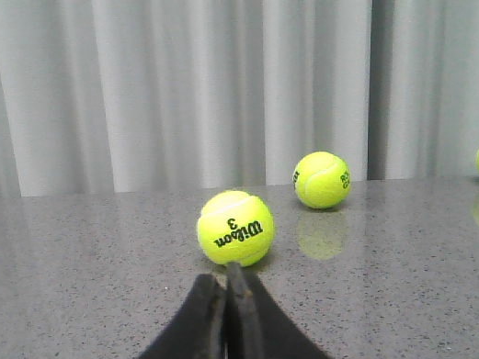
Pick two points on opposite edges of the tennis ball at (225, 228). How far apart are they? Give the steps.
True span ≈ 6.7 cm
Edges: (197, 228), (274, 228)
Apparent span = 274 − 197 = 77 px
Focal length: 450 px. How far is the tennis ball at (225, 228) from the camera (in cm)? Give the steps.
Depth = focal length × true span / apparent span = 450 × 6.7 / 77 = 39.2 cm
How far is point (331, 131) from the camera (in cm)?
65.9
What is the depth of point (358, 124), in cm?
63.8
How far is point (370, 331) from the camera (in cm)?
29.7
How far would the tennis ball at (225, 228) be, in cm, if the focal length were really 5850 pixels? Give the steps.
Depth = focal length × true span / apparent span = 5850 × 6.7 / 77 = 509.0 cm
